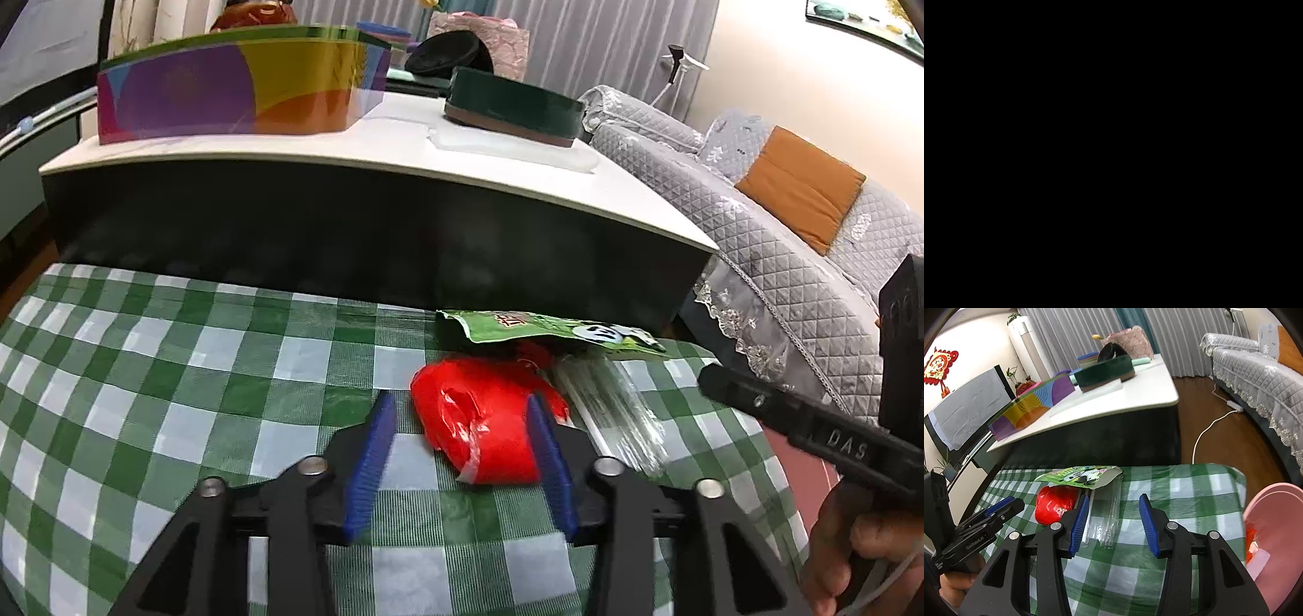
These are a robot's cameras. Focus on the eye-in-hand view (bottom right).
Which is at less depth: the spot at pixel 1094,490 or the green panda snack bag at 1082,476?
the green panda snack bag at 1082,476
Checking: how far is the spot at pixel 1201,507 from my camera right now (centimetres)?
around 14 centimetres
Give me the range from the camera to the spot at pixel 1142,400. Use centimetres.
around 16 centimetres
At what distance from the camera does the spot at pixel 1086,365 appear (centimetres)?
around 60 centimetres
